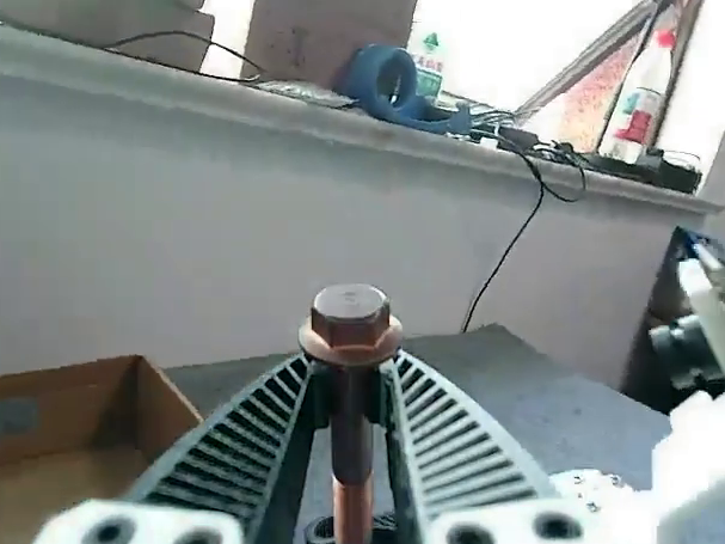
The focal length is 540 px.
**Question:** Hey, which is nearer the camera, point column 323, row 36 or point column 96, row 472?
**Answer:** Should be point column 96, row 472.

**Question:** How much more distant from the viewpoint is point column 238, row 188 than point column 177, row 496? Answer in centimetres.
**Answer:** Estimated 39.4 centimetres.

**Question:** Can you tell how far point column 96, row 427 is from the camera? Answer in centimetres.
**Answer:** It's 35.8 centimetres away.

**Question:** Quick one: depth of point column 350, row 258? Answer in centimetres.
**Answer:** About 57.6 centimetres.

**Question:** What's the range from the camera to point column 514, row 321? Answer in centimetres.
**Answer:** Maybe 79.9 centimetres.

